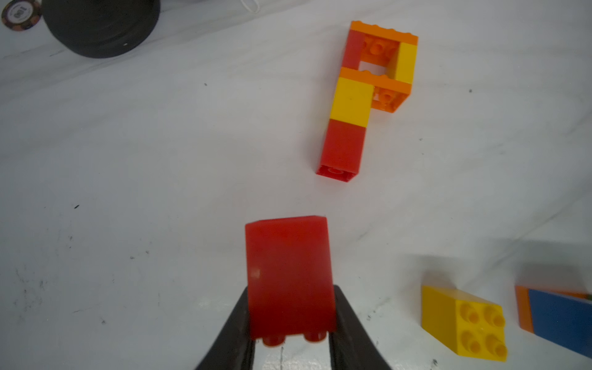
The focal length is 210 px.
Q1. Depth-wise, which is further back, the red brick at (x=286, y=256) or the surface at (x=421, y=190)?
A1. The surface at (x=421, y=190).

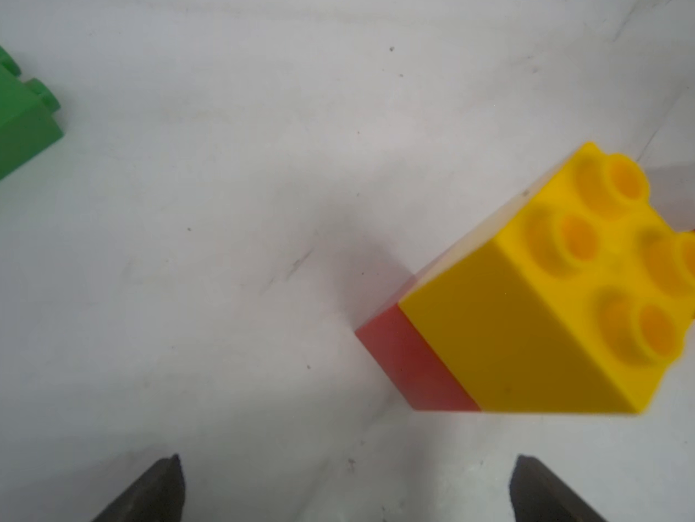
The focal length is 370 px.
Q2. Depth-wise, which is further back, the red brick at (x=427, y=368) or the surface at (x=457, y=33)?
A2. The surface at (x=457, y=33).

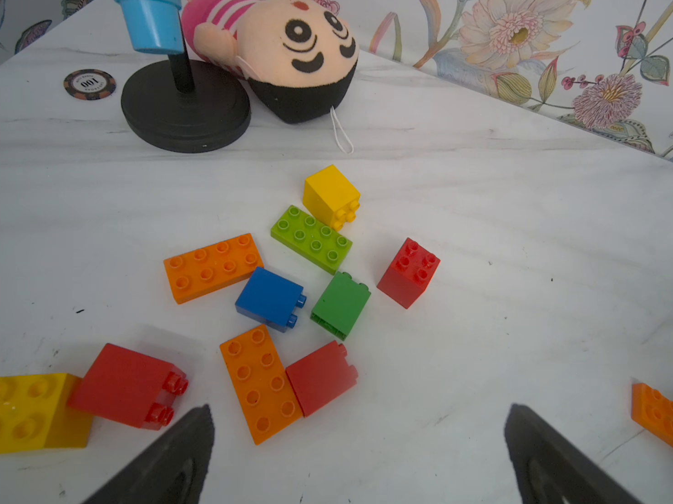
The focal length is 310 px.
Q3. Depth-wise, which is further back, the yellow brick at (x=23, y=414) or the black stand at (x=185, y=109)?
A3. The black stand.

